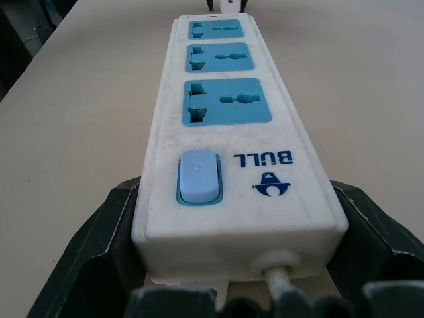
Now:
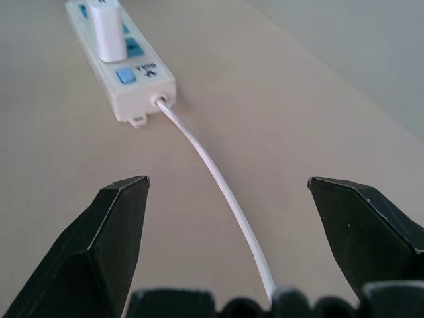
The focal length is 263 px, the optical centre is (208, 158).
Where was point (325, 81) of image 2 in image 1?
out of view
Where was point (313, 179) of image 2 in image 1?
on the gripper
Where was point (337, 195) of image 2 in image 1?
on the gripper
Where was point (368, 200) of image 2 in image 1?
on the gripper
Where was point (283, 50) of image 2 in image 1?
out of view
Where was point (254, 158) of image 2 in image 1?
out of view
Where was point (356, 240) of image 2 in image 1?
on the gripper
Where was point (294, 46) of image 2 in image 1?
out of view
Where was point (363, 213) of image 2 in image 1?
on the gripper
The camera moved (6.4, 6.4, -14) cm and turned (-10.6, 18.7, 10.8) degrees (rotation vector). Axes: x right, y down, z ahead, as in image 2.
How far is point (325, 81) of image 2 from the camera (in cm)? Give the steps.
Match in image 1: out of view, so can't triangulate
Estimated depth: about 35.0 cm
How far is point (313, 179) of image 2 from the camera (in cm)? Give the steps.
Match in image 1: it moves with the camera, so can't triangulate
Estimated depth: about 10.3 cm
